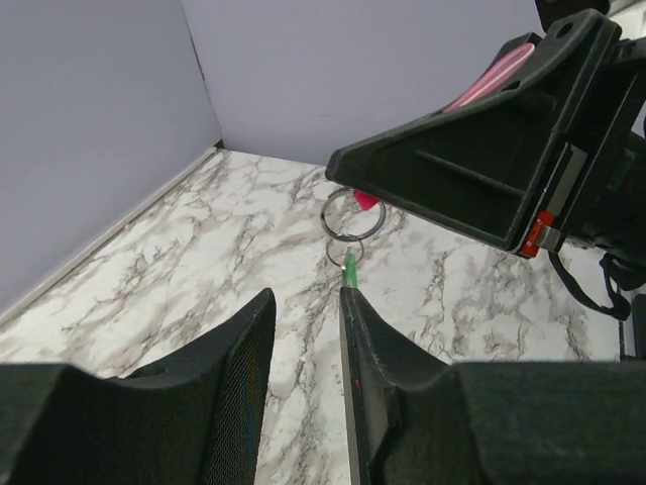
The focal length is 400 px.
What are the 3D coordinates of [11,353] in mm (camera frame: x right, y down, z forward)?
(-394, 131, 489)

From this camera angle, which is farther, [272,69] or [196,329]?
[272,69]

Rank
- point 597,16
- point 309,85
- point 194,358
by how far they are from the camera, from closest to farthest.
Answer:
point 194,358
point 597,16
point 309,85

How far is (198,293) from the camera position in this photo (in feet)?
1.752

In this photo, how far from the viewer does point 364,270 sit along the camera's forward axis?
0.538 meters

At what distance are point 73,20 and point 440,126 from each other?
2.027 feet

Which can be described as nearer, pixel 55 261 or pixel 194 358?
pixel 194 358

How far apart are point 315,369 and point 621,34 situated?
37.6 centimetres

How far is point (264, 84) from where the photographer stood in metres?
0.743

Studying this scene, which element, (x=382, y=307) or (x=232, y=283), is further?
(x=232, y=283)

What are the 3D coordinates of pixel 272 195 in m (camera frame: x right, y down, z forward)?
(-0.095, -0.091, 0.689)

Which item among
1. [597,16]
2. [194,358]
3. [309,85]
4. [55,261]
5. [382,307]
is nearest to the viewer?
[194,358]

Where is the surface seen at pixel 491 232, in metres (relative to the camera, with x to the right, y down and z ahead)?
(0.071, -0.006, 0.171)

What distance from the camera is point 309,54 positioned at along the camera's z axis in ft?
2.184

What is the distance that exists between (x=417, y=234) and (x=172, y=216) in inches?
16.06

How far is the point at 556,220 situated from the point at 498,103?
0.055 metres

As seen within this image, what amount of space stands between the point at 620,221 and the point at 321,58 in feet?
1.918

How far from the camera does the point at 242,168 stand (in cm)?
76.8

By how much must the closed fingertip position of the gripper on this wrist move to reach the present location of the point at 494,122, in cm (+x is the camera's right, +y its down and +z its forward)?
(7.9, -7.2, 2.0)

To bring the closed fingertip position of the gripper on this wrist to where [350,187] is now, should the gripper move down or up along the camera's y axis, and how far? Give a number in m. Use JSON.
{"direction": "up", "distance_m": 0.043}

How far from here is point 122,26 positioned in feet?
2.018

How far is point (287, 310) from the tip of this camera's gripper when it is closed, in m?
0.356

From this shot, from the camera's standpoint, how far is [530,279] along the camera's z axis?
1.635ft

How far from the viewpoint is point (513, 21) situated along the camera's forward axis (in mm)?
514

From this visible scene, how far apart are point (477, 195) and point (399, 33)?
508 mm

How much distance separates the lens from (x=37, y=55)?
0.520 meters

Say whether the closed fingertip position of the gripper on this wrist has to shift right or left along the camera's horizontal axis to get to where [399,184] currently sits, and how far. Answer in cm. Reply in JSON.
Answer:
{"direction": "right", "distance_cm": 3.8}
